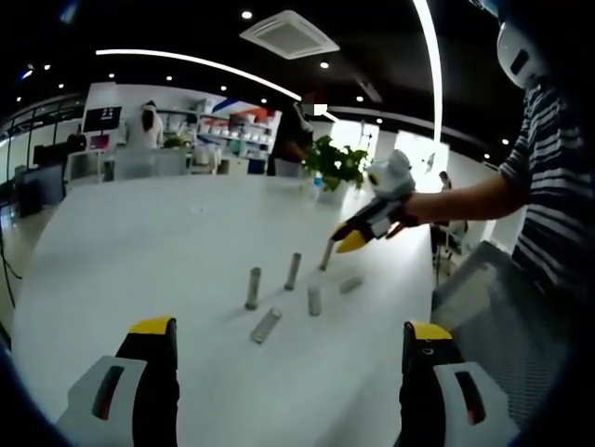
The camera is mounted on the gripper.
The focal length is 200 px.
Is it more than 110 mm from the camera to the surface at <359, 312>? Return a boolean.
true
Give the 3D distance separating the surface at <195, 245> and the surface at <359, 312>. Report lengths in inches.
roughly 12.1 in
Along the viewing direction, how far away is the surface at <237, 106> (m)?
The surface at <237, 106> sits about 4.297 m away.
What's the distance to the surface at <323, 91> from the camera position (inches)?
The camera is 155.6 in from the surface at <323, 91>.
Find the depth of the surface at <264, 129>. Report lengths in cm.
It's 493.2 cm away.
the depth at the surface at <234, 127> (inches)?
Its depth is about 139.1 in.
